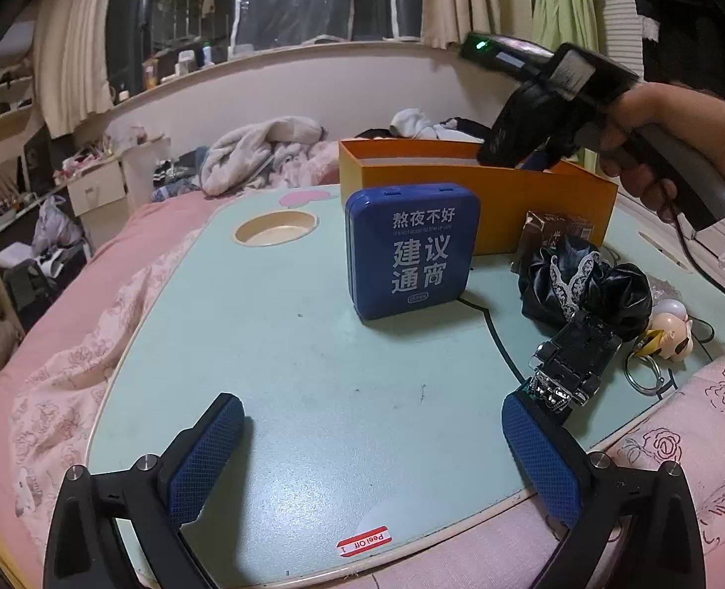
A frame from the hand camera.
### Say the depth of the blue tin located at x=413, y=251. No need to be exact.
6in

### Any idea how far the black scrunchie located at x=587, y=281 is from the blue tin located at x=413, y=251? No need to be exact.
3in

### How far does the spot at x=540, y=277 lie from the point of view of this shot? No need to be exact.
5in

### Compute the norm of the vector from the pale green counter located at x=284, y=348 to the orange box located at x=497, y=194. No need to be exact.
6in

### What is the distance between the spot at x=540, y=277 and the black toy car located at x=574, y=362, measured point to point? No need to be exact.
2in

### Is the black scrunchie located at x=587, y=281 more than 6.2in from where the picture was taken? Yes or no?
no

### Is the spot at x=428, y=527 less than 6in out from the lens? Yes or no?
yes

